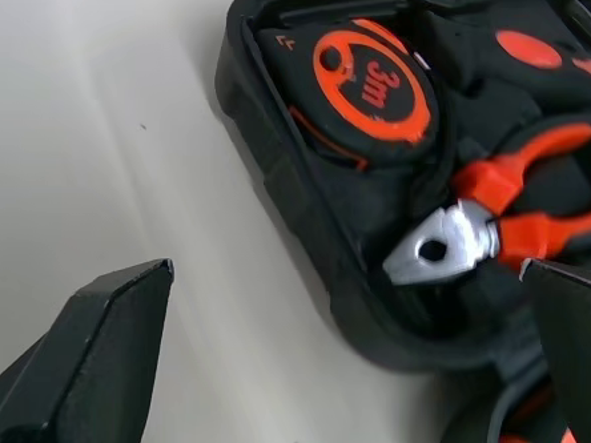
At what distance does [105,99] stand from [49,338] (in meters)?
0.119

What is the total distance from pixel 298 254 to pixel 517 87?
124 mm

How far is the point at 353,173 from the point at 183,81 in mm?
68

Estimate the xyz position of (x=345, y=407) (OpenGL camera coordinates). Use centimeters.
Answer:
(1.5, -5.5, -15.2)

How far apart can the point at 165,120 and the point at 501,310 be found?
0.124 metres

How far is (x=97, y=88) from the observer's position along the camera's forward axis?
0.172 metres

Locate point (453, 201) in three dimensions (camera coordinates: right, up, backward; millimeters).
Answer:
(54, 7, -179)

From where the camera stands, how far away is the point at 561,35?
9.91 inches

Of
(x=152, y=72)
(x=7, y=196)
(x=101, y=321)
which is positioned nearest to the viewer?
(x=101, y=321)

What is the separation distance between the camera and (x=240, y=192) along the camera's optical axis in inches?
6.83

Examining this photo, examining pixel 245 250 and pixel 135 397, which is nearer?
pixel 135 397

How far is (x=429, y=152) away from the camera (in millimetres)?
183

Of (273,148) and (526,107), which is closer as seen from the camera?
(273,148)

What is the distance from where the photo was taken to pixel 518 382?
152mm

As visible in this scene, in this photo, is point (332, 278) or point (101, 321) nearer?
point (101, 321)

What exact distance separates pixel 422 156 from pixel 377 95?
26mm

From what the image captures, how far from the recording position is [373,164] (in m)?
0.170

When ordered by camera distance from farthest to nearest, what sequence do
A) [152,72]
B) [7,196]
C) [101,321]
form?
[152,72] → [7,196] → [101,321]

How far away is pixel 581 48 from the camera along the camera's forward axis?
0.829 feet

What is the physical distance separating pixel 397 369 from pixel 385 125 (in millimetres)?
78

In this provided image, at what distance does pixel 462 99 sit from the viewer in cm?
20.5

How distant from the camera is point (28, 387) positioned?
0.061 m

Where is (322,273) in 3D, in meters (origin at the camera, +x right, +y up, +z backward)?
(0.008, -0.016, -0.162)
